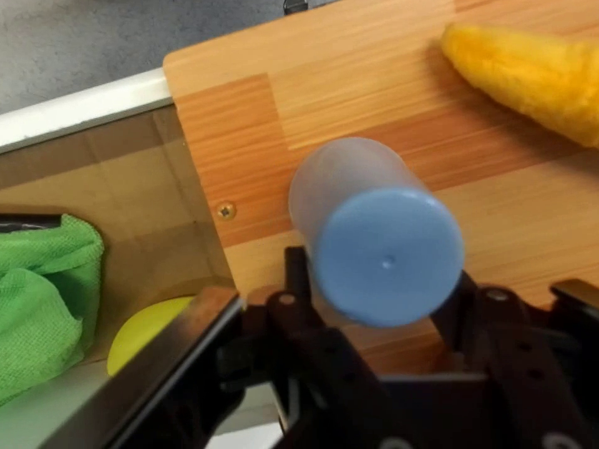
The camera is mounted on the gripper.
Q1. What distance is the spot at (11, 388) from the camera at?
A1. roughly 26.7 cm

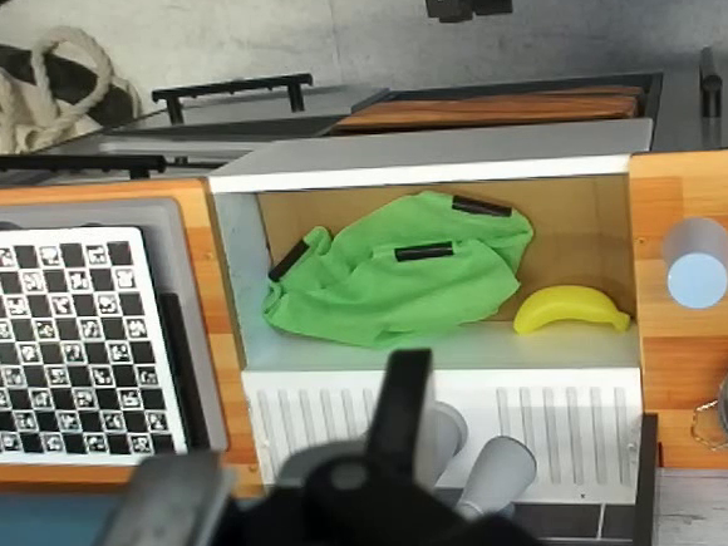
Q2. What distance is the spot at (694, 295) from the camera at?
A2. roughly 56.7 cm

